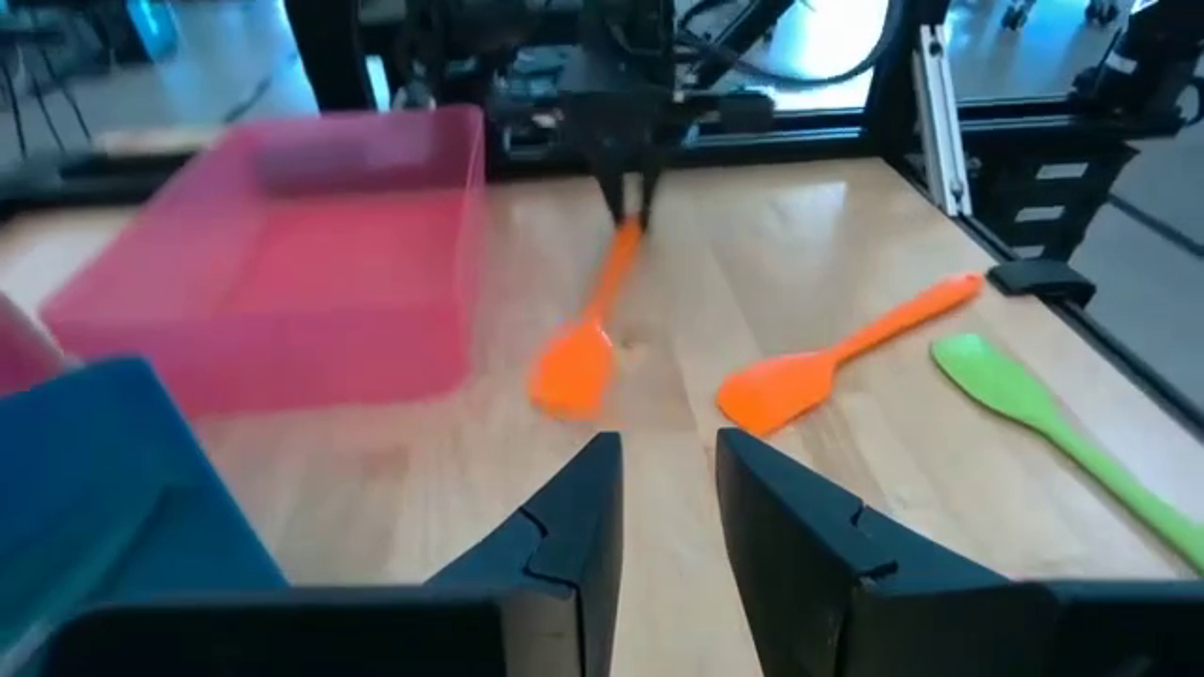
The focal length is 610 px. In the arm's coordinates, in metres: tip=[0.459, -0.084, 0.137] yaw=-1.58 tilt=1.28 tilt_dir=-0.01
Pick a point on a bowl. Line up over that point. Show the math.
Bowl: pixel (358, 264)
Where the gripper would land: below the picture
Error right in the picture ~ -0.182 m
Error up in the picture ~ 0.291 m
Picture right, in the arm's axes = (cos(yaw), sin(yaw)) = (cos(-1.58), sin(-1.58)) = (-0.009, -1.000)
Picture up, in the arm's axes = (-sin(yaw), cos(yaw)) = (1.000, -0.009)
Move = error right * picture right + error up * picture up = -0.182 * (-0.009, -1.000) + 0.291 * (1.000, -0.009) = (0.293, 0.179) m
Goal = tip + move = (0.459, -0.084) + (0.293, 0.179) = (0.752, 0.095) m
Distance to move = sqrt(0.293**2 + 0.179**2) = 0.343 m
Lined up to begin with (within 0.02 m)? 0.343 >= 0.02, so no
